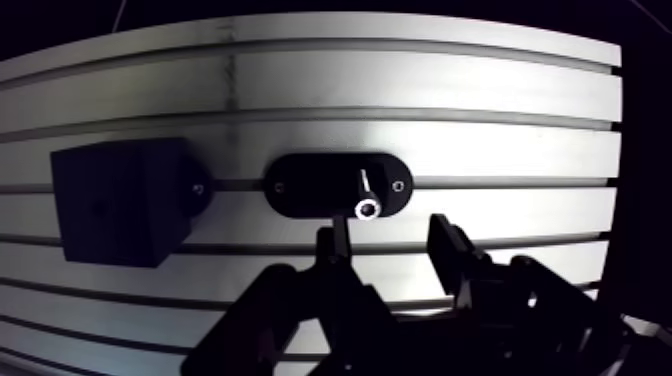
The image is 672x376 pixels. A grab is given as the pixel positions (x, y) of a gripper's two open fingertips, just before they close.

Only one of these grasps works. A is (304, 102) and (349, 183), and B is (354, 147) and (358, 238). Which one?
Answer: B

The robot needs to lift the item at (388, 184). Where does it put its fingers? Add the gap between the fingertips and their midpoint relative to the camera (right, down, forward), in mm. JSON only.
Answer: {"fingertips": [[335, 233], [365, 143]], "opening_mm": 63, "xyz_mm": [19, -2, 249]}

